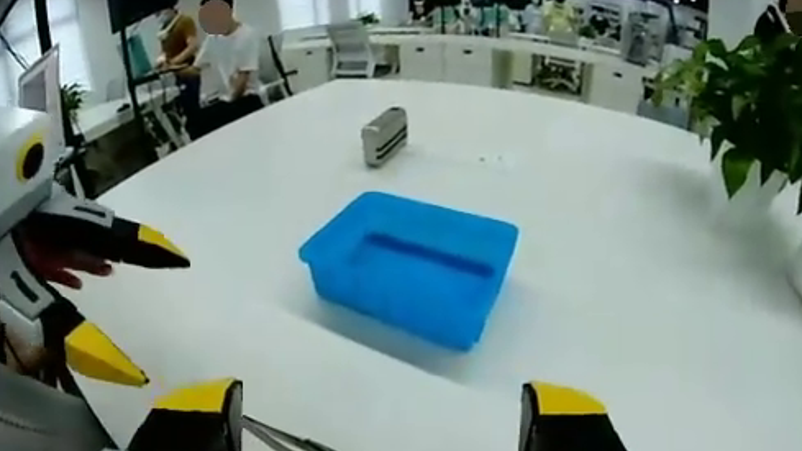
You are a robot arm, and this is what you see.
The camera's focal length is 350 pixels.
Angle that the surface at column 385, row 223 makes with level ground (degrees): 82
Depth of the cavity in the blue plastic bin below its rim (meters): 0.05
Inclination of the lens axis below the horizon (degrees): 35
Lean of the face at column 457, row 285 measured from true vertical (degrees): 89
